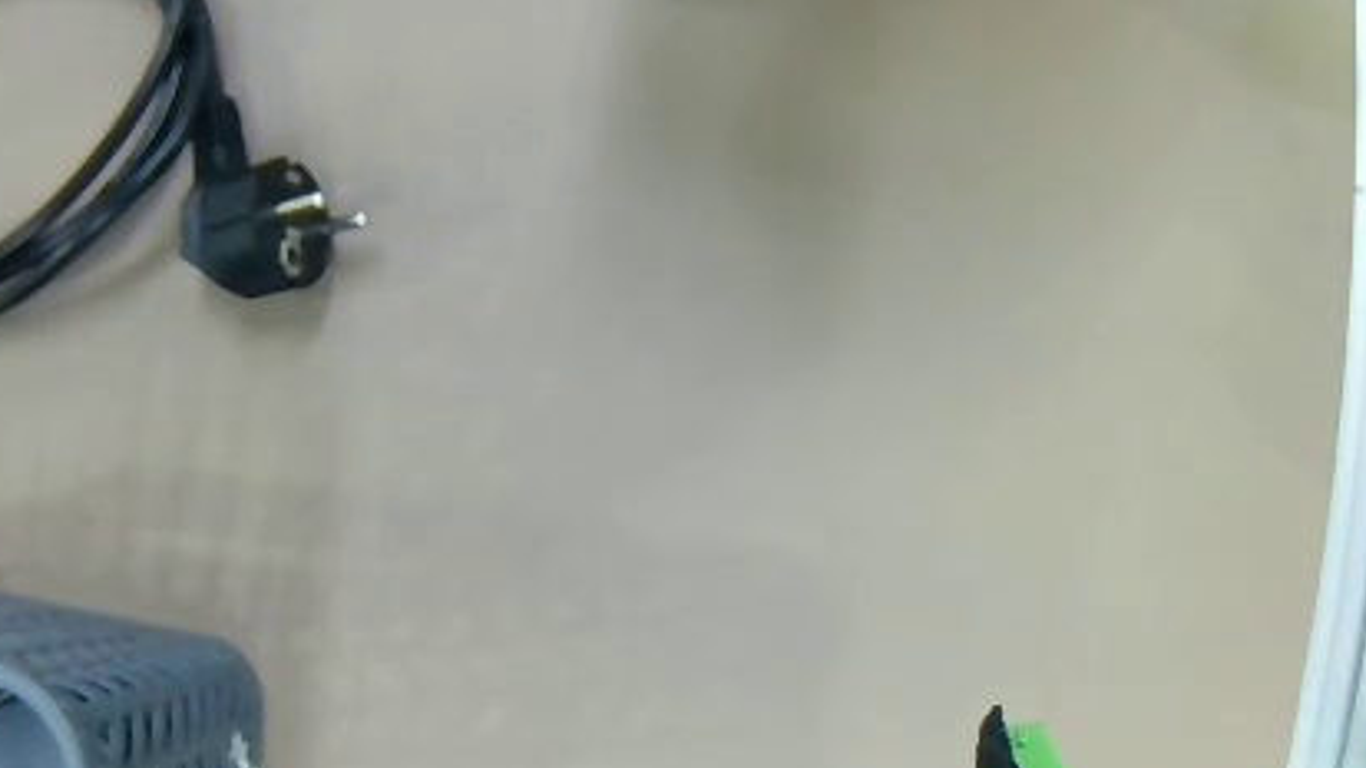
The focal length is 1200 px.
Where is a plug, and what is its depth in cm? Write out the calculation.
Position in the image: (256, 226)
Edge pixels: (215, 280), (306, 170)
Apparent size = sqrt((306 - 215)^2 + (280 - 170)^2) = 143 px
Real size: about 3.9 cm
Depth = focal length * real size / apparent size = 1200 * 3.9 / 143 = 32.7 cm
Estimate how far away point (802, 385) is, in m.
0.33
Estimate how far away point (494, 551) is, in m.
0.34
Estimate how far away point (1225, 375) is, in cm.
32.8
